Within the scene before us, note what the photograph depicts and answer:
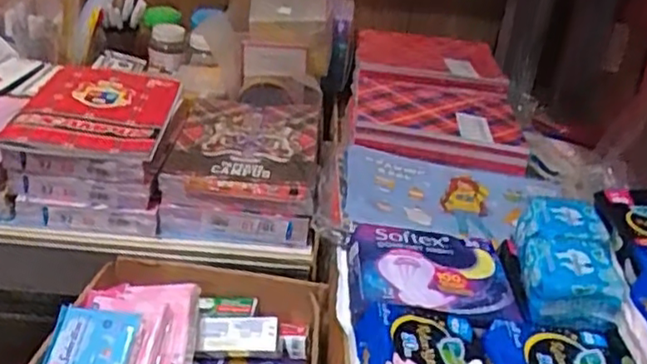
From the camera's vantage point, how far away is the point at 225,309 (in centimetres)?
75.2

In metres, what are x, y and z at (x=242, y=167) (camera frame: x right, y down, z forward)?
(-0.099, -0.018, 0.805)

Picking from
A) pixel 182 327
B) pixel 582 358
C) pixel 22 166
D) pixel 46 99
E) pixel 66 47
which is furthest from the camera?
pixel 66 47

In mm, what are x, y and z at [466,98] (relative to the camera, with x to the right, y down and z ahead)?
(249, -145, 1146)

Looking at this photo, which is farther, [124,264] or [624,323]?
[124,264]

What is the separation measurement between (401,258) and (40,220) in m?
0.42

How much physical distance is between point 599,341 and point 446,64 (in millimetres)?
755

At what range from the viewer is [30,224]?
2.509 feet

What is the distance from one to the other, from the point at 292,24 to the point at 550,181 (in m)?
0.47

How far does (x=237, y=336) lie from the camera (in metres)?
0.70

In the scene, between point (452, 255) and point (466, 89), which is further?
point (466, 89)

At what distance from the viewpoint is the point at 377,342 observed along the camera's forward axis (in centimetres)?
56.7

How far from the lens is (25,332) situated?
151.6cm

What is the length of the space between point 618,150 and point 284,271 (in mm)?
574

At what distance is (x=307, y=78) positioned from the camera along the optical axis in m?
1.02

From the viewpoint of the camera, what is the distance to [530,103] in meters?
1.33

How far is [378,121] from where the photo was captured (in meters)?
0.97

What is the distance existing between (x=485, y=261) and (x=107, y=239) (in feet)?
1.40

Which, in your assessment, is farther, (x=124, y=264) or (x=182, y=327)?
(x=124, y=264)

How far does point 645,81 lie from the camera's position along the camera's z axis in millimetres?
1108

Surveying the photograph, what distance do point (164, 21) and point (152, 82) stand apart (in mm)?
301

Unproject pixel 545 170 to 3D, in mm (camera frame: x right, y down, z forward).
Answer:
(335, -17, 999)

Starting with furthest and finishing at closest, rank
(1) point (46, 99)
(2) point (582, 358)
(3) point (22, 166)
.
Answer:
(1) point (46, 99) → (3) point (22, 166) → (2) point (582, 358)
